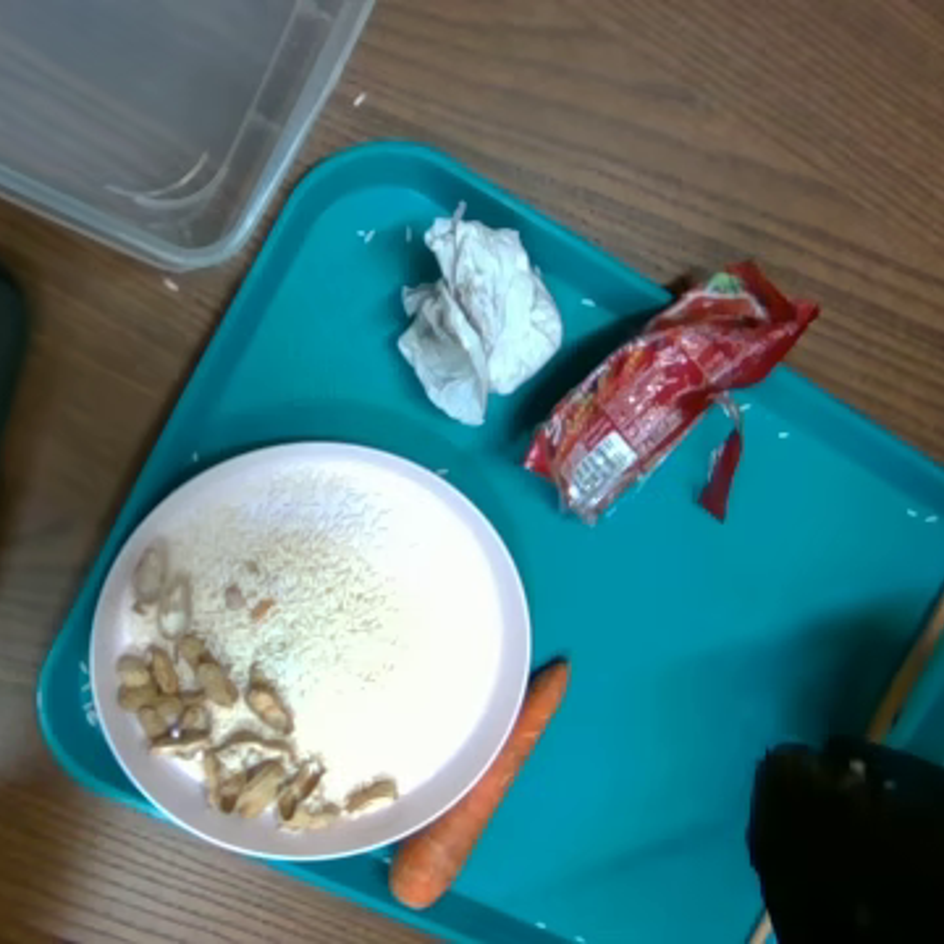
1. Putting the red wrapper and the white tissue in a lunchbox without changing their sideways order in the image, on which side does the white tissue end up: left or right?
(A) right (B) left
B
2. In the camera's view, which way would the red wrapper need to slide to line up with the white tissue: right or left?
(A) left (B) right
A
